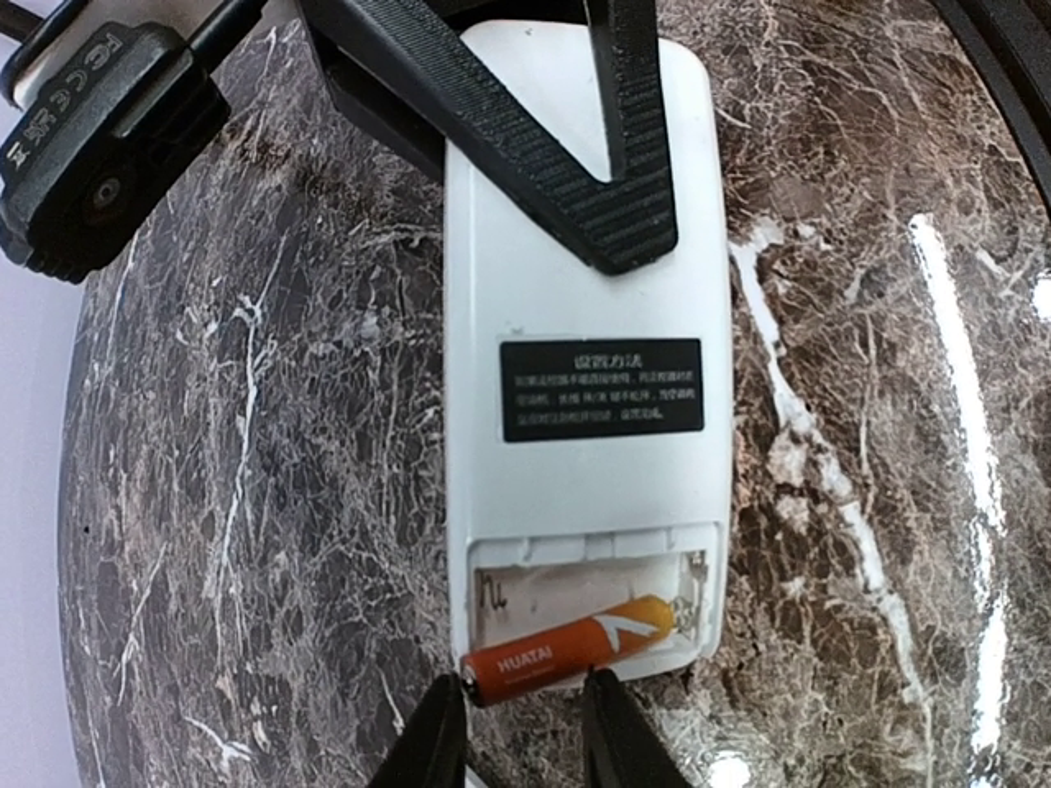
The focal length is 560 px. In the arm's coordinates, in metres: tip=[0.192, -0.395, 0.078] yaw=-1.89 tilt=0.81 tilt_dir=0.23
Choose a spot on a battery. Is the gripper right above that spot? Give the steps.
Battery: pixel (504, 672)
Spot straight below the gripper: (525, 694)
Offset right in the image ≈ 0.000 m
Offset up in the image ≈ 0.005 m
Image right, in the arm's axes = (cos(yaw), sin(yaw)) = (cos(-1.89), sin(-1.89)) = (-0.314, -0.949)
Image up, in the arm's axes = (-sin(yaw), cos(yaw)) = (0.949, -0.314)
Move = offset right × image right + offset up × image up = 0.000 × (-0.314, -0.949) + 0.005 × (0.949, -0.314) = (0.005, -0.002) m
Goal = tip + move = (0.192, -0.395) + (0.005, -0.002) = (0.197, -0.397) m
Length of the move = √(0.005² + (-0.002)²) = 0.005 m
Lined up (within 0.02 m)? 0.005 < 0.02, so yes
